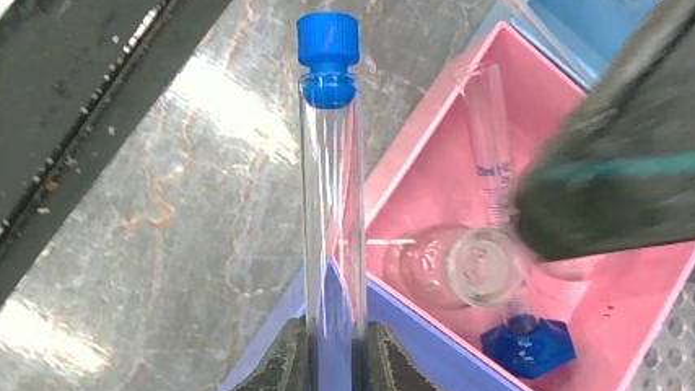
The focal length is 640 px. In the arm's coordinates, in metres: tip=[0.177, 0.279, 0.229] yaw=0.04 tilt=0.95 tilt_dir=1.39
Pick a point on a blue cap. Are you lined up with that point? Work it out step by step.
Blue cap: at (327, 35)
Going straight down, the gripper lands at: (233, 312)
Gap right in the image ≈ -0.011 m, ignoring height (the point only appears right of the landing spot because of the viewpoint)
Gap up in the image ≈ 0.061 m
Image right, in the arm's axes = (cos(yaw), sin(yaw)) = (cos(0.04), sin(0.04)) = (0.999, 0.040)
Image up, in the arm's axes = (-sin(yaw), cos(yaw)) = (-0.040, 0.999)
Move = gap right × image right + gap up × image up = -0.011 × (0.999, 0.040) + 0.061 × (-0.040, 0.999) = (-0.013, 0.060) m
New position = tip + move = (0.177, 0.279) + (-0.013, 0.060) = (0.164, 0.339) m
Length of the move = √((-0.013)² + 0.060²) = 0.061 m
Lined up (within 0.02 m)? 0.061 ≥ 0.02, so no
